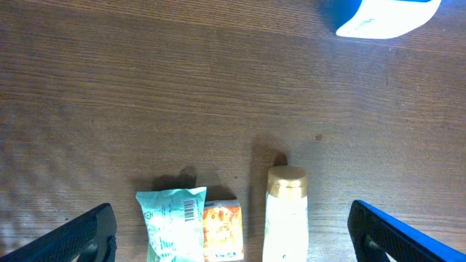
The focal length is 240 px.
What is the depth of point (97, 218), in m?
0.082
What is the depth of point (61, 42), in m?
0.258
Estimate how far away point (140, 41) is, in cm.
27.0
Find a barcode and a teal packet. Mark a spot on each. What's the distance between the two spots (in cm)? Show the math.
Barcode: at (190, 203), depth ≈ 27.7 cm
Teal packet: at (172, 207), depth ≈ 27.2 cm
Difference across the image ≈ 2.0 cm
Depth difference = 27.7 − 27.2 = 0.5 cm
Straight-line distance = √(difference across the image² + depth difference²) = √(2.0² + 0.5²) = 2.1 cm
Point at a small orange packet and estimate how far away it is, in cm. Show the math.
Pixel: (223, 249)
Edge pixels: (204, 231), (241, 230)
Apparent size = √((241 − 204)² + (231 − 230)²) = 37 px
Physical size ≈ 4.7 cm
Distance = focal length × physical size / apparent size = 240 × 4.7 / 37 = 30.5 cm
